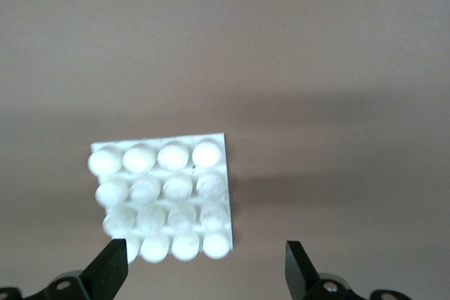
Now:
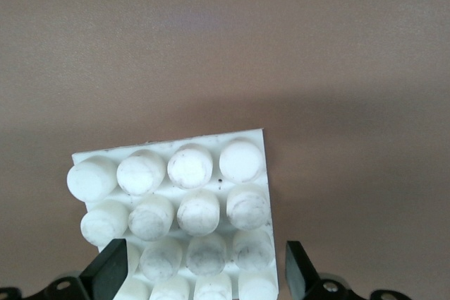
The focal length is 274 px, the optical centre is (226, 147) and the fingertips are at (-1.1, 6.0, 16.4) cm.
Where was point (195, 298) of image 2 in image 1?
[172, 248]
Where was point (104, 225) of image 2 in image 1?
[112, 193]
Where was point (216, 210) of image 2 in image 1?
[189, 186]
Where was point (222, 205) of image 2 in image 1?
[194, 183]
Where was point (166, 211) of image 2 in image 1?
[155, 186]
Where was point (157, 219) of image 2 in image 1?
[149, 191]
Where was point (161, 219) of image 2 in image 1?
[151, 191]
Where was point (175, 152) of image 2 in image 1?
[163, 146]
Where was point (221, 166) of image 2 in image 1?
[193, 158]
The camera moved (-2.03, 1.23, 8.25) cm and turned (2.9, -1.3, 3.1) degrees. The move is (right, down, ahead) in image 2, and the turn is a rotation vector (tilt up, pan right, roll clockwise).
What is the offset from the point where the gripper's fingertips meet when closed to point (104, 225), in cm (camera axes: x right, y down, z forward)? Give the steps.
Match in image 1: (112, 193)
Lens distortion: small
Without the rotation = (112, 193) rotated by (-2.9, 1.3, -3.1) degrees = (121, 213)
Shift in x = 121 - 104 = 17 px
Pixels from centre = 121 - 226 = -105 px
Depth = (focal length * move right - pixels from centre * move ahead) / shift = (274 * (-2.03) - (-105) * 8.25) / 17 = (-556.22 - (-866.25)) / 17 = 310.03 / 17 = 18.2 cm
Right of the camera: about -8.2 cm
Down from the camera: about 5.3 cm
Offset = (right, down, depth) - fingertips = (-8.2, 5.3, 18.2) - (-1.1, 6.0, 16.4) = (-7.1, -0.7, 1.8) cm
Between the fingers? no
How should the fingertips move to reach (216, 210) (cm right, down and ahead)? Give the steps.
Match in image 1: (189, 186)
Lens distortion: small
Without the rotation = (189, 186) rotated by (-2.9, 1.3, -3.1) degrees = (198, 202)
Shift in x = 198 - 216 = -18 px
Pixels from centre = 198 - 226 = -28 px
Depth = (focal length * move right - pixels from centre * move ahead) / shift = (274 * (-2.03) - (-28) * 8.25) / (-18) = (-556.22 - (-231)) / (-18) = -325.22 / (-18) = 18.1 cm
Right of the camera = (x - centre x) * depth / focal length = (216 - 226) * 18.1 / 274 = -0.7 cm
Down from the camera = (y - centre y) * depth / focal length = (210 - 147) * 18.1 / 274 = 4.2 cm
Offset = (right, down, depth) - fingertips = (-0.7, 4.2, 18.1) - (-1.1, 6.0, 16.4) = (0.4, -1.8, 1.7) cm
Between the fingers? no
